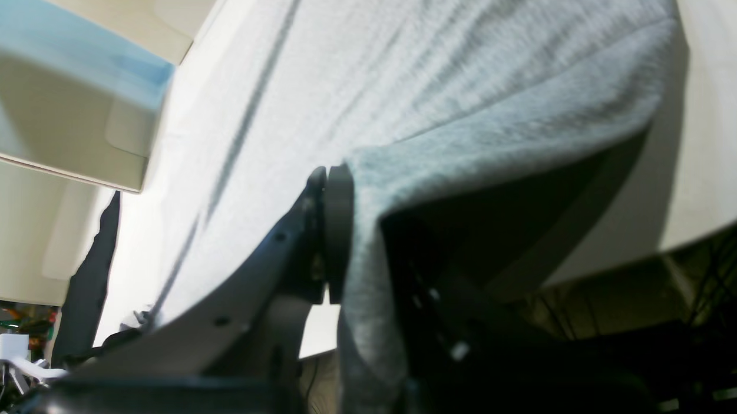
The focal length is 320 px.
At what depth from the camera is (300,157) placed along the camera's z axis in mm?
312

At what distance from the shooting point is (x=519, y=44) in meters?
0.189

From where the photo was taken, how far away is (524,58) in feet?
0.607

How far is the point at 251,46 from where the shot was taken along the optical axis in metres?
0.493

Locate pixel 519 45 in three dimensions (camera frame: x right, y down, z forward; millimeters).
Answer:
(88, -95, 189)

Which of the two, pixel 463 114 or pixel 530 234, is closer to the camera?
pixel 530 234

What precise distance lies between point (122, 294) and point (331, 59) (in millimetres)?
566

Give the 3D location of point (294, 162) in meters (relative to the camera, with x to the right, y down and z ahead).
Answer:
(-0.073, -0.043, 0.316)

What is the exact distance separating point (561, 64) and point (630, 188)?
0.266 ft

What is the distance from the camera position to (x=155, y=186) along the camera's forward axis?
2.061 ft

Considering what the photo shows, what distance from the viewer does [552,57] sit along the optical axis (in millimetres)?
174

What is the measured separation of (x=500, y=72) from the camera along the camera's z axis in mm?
193

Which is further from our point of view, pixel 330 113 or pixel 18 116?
pixel 18 116

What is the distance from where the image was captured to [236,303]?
6.2 centimetres

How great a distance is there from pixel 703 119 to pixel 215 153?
49.0 centimetres

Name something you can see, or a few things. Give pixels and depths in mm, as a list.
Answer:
- box (68,114): 630 mm
- T-shirt (463,83): 208 mm

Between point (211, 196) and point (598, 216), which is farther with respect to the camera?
point (211, 196)

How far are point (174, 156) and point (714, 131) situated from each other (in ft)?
2.265
